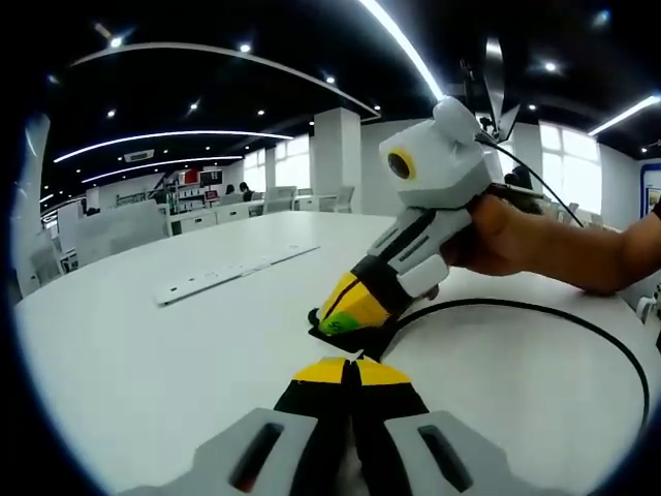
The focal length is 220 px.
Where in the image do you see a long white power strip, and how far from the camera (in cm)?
(232,276), 26.8 cm

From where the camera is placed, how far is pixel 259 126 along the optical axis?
14.468 ft

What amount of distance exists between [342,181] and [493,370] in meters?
4.258

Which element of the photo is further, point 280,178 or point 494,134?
point 280,178

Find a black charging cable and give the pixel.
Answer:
(578, 320)

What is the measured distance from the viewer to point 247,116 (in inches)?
144.23

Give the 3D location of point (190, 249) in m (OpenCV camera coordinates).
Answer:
(-0.363, -0.012, 0.416)

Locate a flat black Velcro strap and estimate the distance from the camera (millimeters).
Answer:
(350, 337), 154 millimeters

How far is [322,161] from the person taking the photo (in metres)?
4.199

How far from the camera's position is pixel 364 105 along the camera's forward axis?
11.774ft

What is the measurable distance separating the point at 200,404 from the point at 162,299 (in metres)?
0.179

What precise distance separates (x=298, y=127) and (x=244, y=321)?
19.085 ft

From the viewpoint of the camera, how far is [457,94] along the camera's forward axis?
2648mm

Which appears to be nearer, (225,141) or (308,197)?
(308,197)

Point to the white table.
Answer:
(155, 362)

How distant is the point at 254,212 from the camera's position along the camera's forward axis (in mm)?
2423

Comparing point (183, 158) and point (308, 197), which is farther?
point (183, 158)

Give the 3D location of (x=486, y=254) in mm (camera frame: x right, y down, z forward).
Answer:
(117, 0, 154)

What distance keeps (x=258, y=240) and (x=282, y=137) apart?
592.1 centimetres

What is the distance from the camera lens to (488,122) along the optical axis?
1.123m

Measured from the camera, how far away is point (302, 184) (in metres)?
5.445
